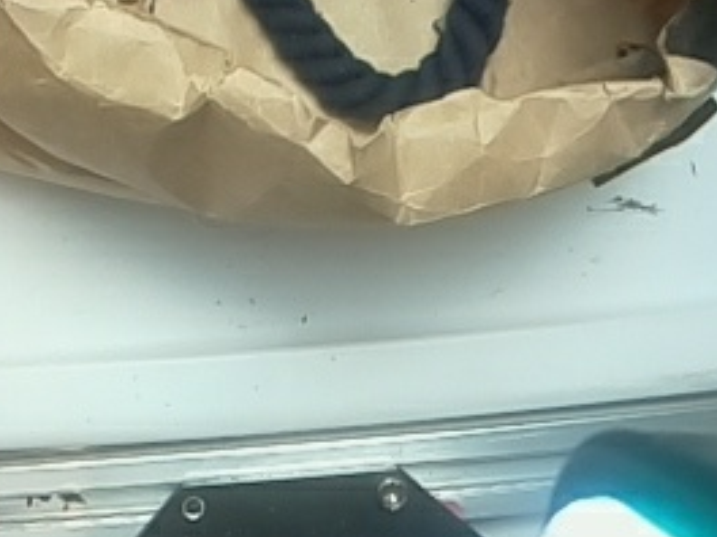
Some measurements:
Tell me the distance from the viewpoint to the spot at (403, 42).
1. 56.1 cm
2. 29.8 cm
2
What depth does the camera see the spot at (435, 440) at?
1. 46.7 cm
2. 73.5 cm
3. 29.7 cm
3
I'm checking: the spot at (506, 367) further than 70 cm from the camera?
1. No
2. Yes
1
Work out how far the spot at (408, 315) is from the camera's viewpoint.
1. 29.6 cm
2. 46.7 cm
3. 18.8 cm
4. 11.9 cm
1
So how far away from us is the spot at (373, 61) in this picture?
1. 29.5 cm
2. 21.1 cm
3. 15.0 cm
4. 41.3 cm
1
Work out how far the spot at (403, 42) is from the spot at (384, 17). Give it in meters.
0.010 m
